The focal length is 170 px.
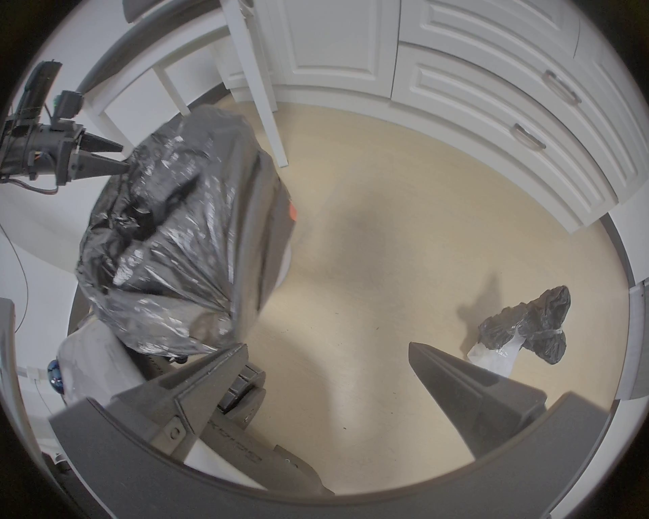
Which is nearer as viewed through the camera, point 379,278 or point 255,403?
point 255,403

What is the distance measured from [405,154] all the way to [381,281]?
363 millimetres

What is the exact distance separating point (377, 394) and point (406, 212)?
35.3cm

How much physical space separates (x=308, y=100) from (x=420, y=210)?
602 millimetres

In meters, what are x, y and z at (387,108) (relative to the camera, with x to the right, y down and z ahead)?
(0.201, -0.478, 0.428)

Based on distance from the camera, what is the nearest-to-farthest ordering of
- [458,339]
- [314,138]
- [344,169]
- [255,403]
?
[255,403] → [458,339] → [344,169] → [314,138]

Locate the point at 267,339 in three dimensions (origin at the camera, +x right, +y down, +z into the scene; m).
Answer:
(-0.101, 0.142, 0.287)

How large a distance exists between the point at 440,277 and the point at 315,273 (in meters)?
0.24

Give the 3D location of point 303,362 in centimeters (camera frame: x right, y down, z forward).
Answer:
(-3.5, 17.4, 27.0)

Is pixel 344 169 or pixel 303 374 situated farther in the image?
pixel 344 169

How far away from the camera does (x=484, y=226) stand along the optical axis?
12.61 inches

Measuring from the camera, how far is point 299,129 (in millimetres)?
487

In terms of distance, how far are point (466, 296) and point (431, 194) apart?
0.24 m

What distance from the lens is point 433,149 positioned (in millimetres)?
414

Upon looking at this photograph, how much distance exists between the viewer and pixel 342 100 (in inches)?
18.77

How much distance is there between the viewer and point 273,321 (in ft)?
0.98

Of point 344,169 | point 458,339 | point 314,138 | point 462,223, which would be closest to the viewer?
point 458,339

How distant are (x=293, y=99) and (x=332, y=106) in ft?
0.59

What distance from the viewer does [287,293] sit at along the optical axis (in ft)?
1.03

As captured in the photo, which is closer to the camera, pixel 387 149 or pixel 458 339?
pixel 458 339

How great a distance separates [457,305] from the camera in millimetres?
274

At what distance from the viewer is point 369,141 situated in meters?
0.44

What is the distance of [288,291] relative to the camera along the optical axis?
1.032 ft
